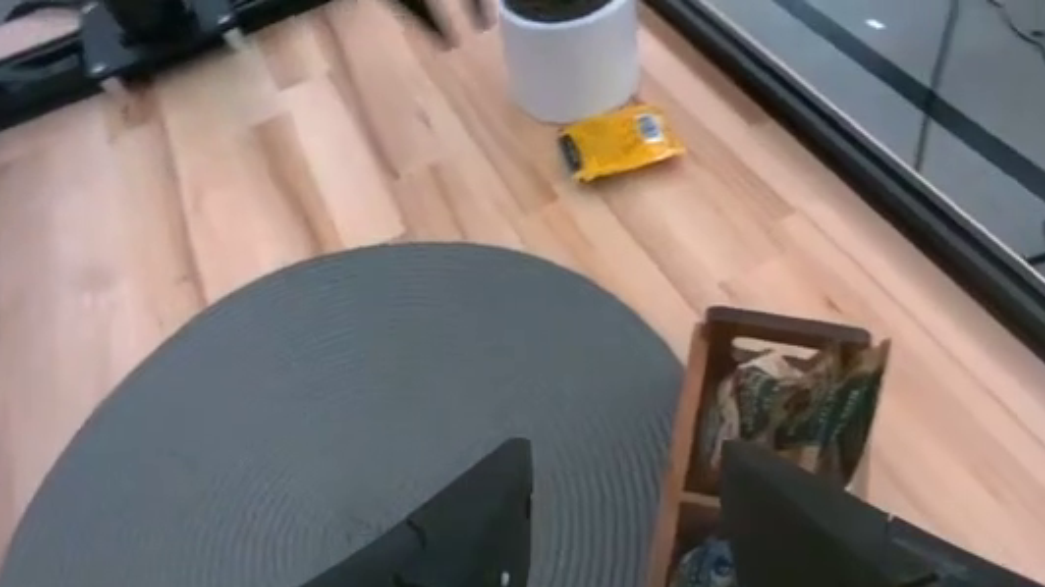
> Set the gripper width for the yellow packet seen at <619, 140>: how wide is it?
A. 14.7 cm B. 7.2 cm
B.
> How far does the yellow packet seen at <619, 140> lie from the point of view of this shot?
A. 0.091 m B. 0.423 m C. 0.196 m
B.
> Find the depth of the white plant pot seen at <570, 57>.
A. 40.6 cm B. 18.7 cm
A.
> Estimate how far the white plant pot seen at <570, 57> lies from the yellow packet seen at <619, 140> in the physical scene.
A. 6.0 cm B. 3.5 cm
A.
